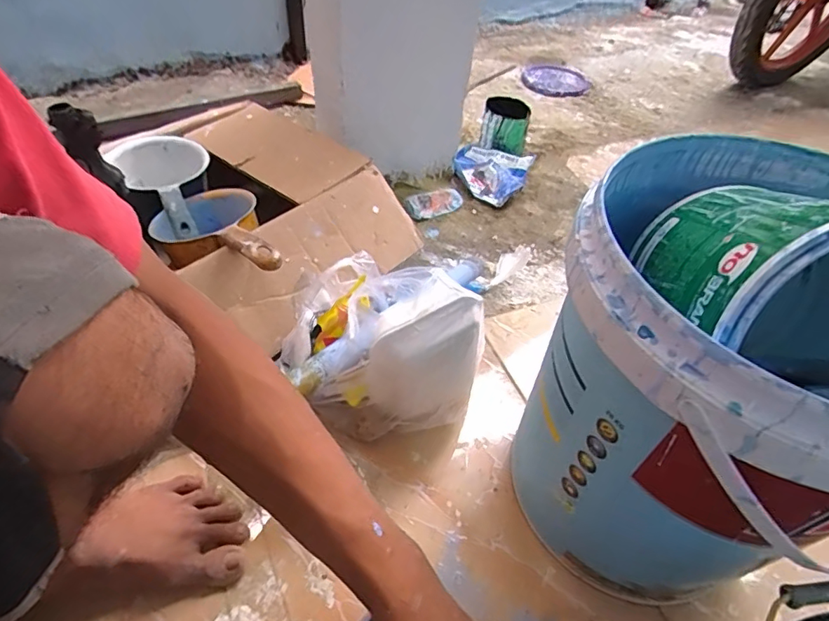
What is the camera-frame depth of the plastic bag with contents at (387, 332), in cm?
59.3
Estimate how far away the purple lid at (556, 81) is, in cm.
139.4
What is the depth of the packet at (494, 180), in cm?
102.2
